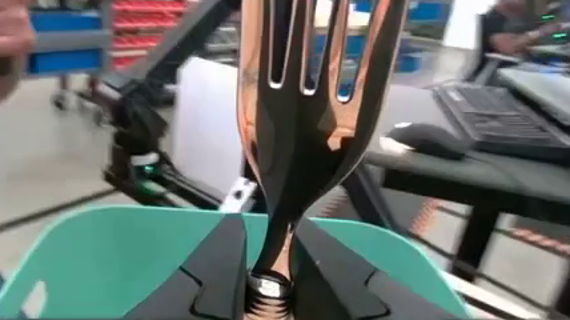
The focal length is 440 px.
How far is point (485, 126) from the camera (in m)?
0.752
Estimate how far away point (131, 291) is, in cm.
35.3
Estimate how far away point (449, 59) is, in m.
3.708
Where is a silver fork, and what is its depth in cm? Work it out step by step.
Location: (306, 127)
Edge pixels: (237, 112), (375, 123)
Size in the image = sqrt((375 - 237)^2 + (123 - 112)^2) = 138 px
Physical size ≈ 2.9 cm
Distance = focal length * physical size / size in the image = 440 * 2.9 / 138 = 9.2 cm
